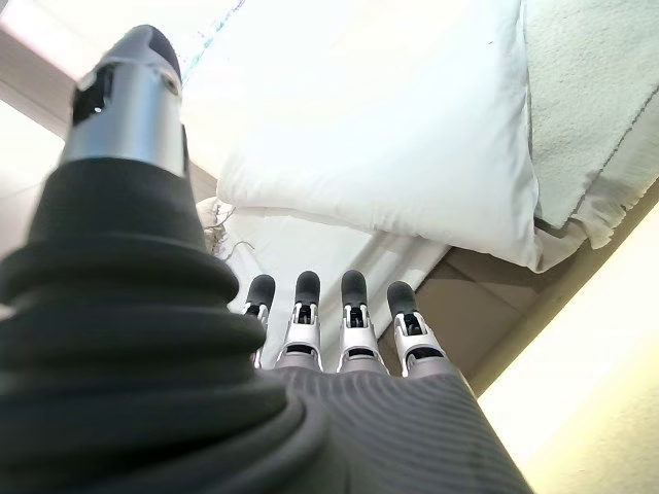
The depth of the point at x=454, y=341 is 55.8 cm.
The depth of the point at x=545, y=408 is 57.4 cm.
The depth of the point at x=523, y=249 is 45.3 cm.
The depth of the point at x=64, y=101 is 260.1 cm.
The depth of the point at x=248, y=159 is 113.9 cm.
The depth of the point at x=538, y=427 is 56.8 cm.
